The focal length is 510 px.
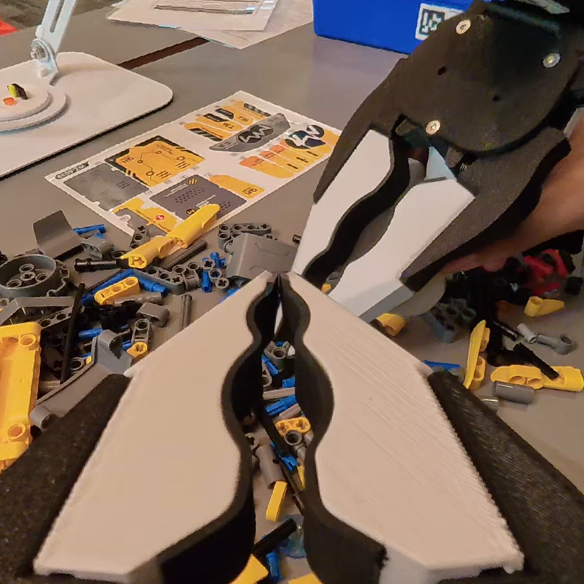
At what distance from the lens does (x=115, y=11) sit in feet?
2.00

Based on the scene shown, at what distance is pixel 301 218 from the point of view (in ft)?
1.08

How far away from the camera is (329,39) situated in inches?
22.27

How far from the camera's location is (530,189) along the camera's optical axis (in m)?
0.18

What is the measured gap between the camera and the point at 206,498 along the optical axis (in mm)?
70

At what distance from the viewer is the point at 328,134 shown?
410 mm

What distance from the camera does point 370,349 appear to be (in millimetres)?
102

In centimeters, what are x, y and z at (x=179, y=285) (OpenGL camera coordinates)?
(-6.0, 0.2, -27.2)

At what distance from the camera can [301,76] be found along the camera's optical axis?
0.49m

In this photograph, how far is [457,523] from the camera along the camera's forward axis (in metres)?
0.07
